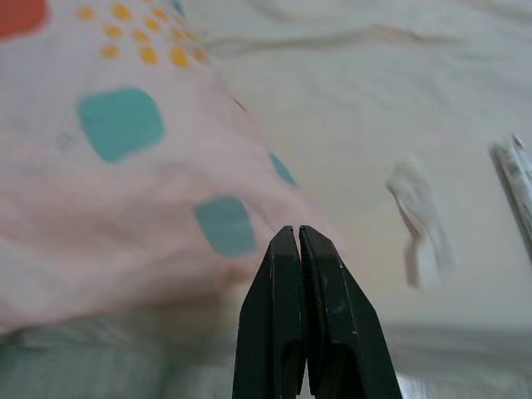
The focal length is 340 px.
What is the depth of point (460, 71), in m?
0.390
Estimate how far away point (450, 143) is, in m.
0.346
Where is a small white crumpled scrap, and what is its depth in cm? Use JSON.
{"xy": [419, 224], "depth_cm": 30.7}
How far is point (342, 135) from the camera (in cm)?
34.8
